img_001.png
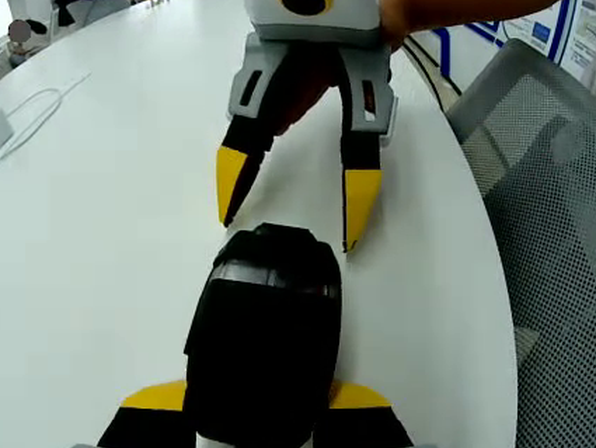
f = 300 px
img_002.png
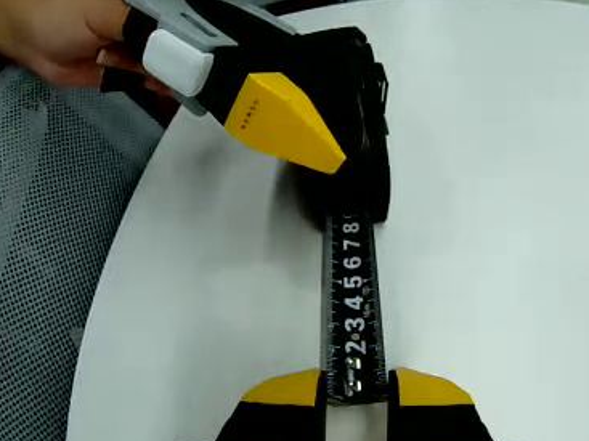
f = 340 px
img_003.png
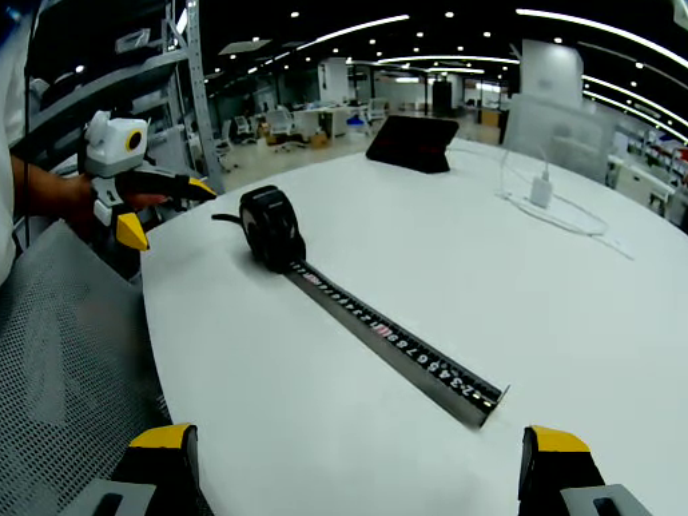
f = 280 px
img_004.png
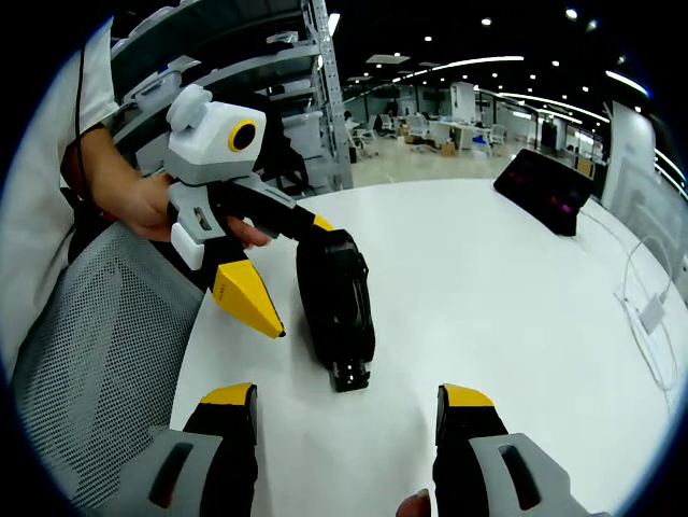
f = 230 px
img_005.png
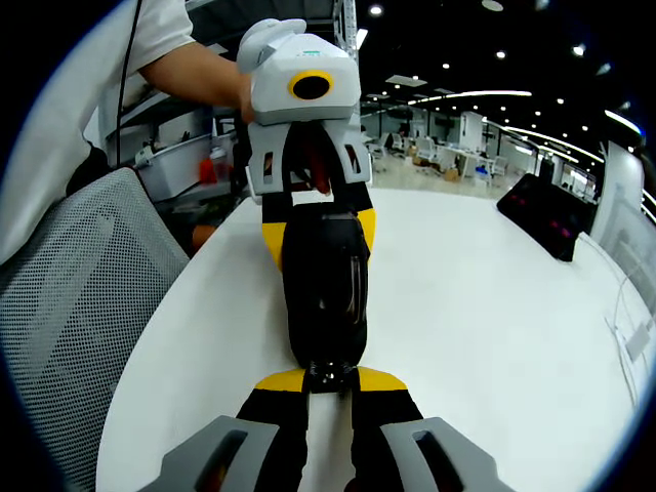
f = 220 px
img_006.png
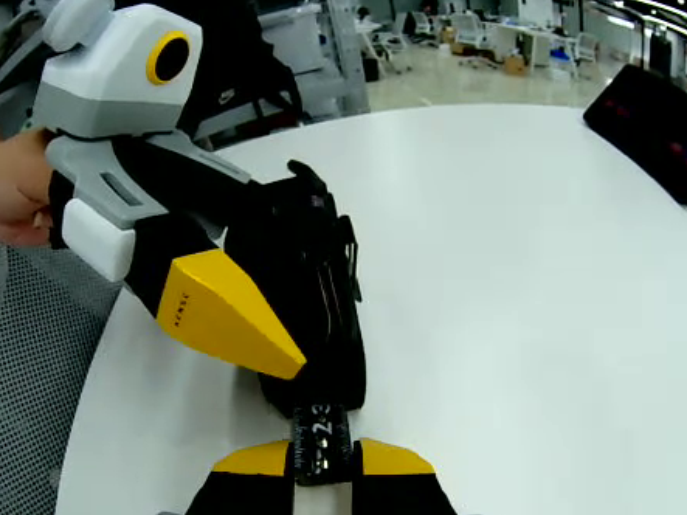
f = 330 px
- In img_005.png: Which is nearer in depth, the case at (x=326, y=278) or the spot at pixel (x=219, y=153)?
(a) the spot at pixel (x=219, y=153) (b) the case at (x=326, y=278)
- b
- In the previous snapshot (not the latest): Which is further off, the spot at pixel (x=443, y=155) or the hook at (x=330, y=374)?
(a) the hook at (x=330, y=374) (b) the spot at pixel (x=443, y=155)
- b
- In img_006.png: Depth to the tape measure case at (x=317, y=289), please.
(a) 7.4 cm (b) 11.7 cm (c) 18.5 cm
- b
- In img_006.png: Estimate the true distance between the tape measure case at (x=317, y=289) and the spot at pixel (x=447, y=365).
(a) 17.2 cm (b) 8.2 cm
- b
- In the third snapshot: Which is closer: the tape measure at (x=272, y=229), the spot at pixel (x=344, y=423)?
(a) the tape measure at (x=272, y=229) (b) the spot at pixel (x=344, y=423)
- b
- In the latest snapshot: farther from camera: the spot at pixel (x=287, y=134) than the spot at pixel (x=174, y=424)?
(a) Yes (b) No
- a
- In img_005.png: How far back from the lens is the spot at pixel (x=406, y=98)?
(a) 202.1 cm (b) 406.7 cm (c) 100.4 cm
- b
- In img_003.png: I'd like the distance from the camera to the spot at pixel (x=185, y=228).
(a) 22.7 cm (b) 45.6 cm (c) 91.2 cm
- b
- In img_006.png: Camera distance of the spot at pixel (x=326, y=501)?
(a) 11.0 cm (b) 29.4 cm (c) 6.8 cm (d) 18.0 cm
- a
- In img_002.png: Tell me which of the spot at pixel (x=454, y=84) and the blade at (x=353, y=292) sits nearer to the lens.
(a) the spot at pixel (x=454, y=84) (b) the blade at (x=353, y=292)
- b
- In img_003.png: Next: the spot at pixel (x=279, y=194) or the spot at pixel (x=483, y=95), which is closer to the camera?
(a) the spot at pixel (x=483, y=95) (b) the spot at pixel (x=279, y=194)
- b
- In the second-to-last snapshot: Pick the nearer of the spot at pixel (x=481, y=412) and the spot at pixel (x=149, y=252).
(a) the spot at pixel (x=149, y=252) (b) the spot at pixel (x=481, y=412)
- b
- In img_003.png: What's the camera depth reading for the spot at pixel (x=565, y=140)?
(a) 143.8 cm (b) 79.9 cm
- b
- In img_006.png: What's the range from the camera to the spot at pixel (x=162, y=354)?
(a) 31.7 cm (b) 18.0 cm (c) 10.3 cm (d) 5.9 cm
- b
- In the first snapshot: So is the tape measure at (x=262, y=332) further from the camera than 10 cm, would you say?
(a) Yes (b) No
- b
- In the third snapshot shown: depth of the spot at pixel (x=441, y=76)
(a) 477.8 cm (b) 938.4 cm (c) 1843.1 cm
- a
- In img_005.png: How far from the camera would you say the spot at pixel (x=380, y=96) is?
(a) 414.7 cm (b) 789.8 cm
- a
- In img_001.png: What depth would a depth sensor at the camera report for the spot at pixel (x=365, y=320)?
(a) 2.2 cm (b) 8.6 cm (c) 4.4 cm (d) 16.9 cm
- d
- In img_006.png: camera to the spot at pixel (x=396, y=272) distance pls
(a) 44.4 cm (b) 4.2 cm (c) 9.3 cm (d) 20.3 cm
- d
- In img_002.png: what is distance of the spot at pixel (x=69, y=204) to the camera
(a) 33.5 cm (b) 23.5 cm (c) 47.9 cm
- b
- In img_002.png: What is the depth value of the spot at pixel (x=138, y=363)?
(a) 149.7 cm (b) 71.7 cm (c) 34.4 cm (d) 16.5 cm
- d
